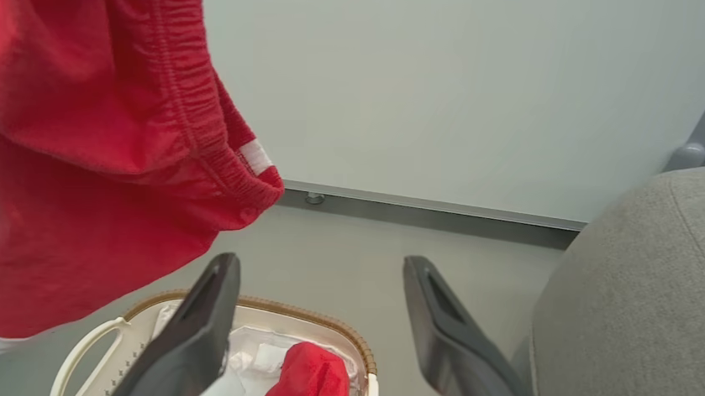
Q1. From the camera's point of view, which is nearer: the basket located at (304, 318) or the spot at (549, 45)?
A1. The basket located at (304, 318).

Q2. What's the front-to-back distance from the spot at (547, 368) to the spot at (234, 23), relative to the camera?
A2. Roughly 8.8 inches.

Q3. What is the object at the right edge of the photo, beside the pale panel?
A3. It is a rounded piece of furniture covered in grey fabric, which appears to be part of a seat.

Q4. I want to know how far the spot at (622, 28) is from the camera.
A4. Roughly 21.3 inches.

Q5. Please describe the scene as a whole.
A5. A red garment with an elasticated edge hangs at the upper left, above a pale basket with a tan rim that holds white and red items. Two dark gripper fingers extend up from the bottom of the view. A grey fabric-covered piece of furniture stands on the right, with a plain pale panel and a grey floor behind.

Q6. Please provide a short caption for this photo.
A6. Red garment above a laundry basket

